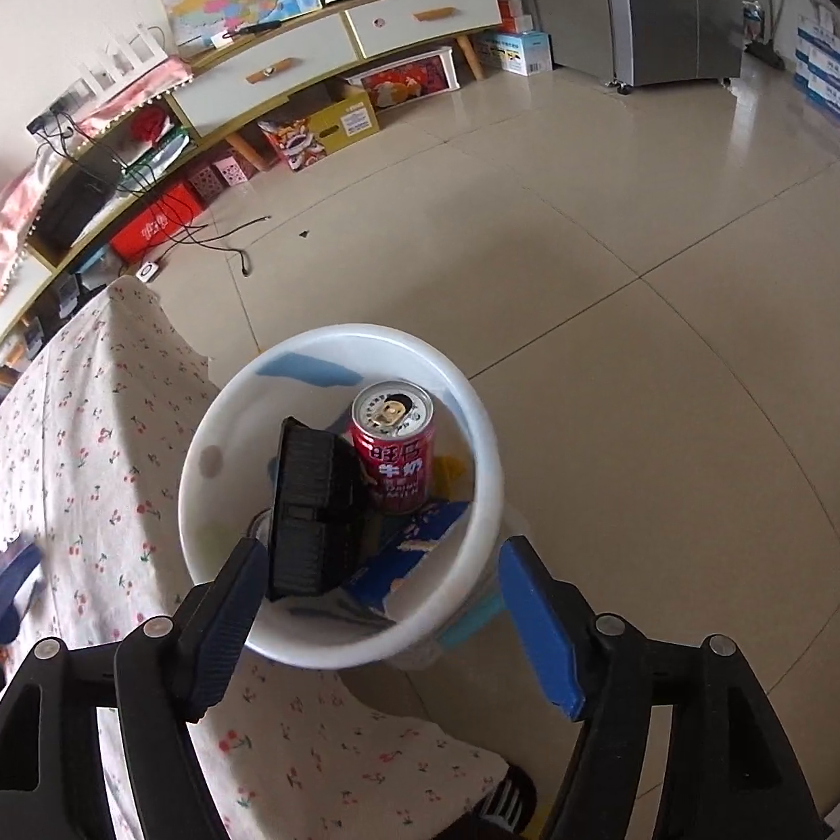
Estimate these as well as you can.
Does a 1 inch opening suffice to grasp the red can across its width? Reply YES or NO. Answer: NO
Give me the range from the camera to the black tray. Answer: Roughly 9.4 inches
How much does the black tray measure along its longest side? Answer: Roughly 3.9 inches
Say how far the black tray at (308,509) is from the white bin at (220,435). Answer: Roughly 2.9 inches
